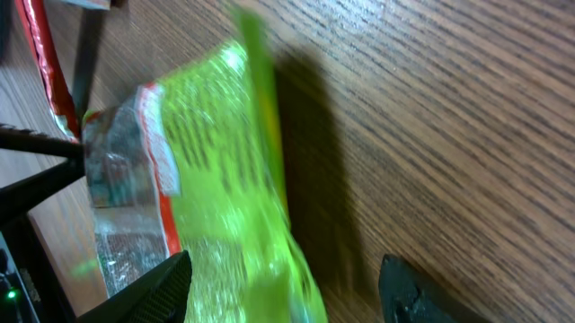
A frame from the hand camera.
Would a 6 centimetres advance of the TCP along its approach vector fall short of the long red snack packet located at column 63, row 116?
Yep.
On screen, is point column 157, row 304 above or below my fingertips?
Below.
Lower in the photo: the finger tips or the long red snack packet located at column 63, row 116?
The finger tips.
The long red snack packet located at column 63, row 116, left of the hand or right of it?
Left.
